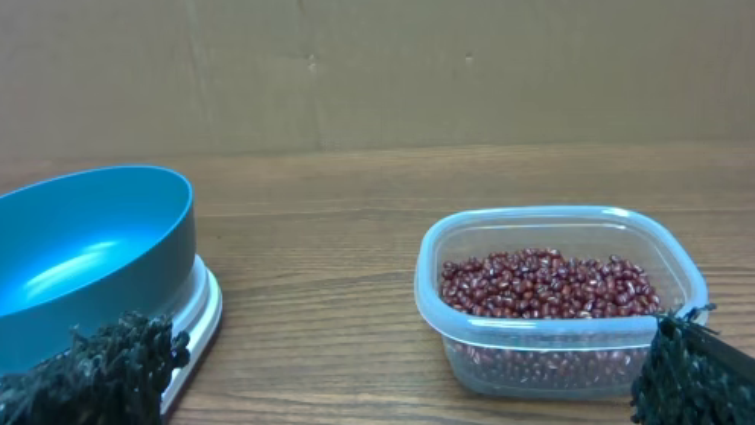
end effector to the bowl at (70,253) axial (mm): 234
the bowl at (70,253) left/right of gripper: left
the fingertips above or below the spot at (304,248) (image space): below
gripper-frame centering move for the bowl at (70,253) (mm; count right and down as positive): -260, 146
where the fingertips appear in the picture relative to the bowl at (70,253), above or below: below
